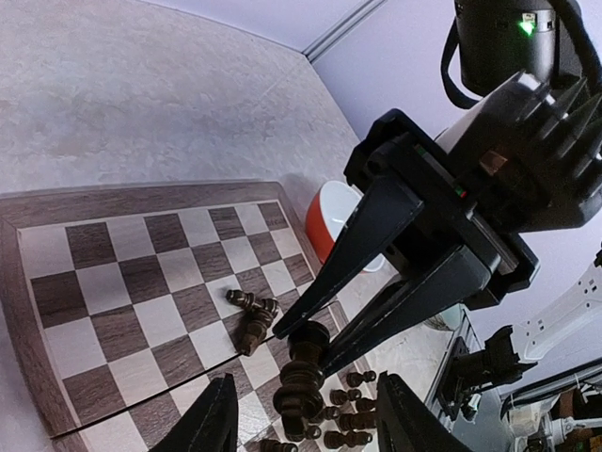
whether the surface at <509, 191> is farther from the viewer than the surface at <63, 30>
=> No
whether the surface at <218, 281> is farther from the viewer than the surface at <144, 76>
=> No
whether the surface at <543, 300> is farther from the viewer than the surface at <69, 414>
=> Yes
